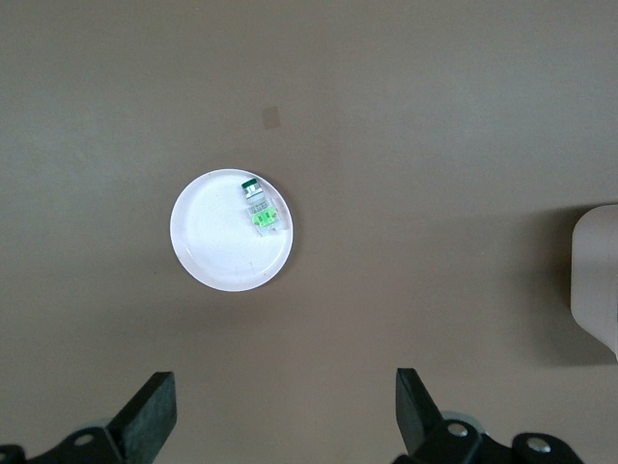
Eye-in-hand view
> The point at x=279, y=161 is less than 1000 millimetres from camera, true? Return a boolean.
true
> What's the depth of the point at x=201, y=93 in this frame?
Its depth is about 546 millimetres.
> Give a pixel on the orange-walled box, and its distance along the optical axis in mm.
I don't see any orange-walled box in this image.
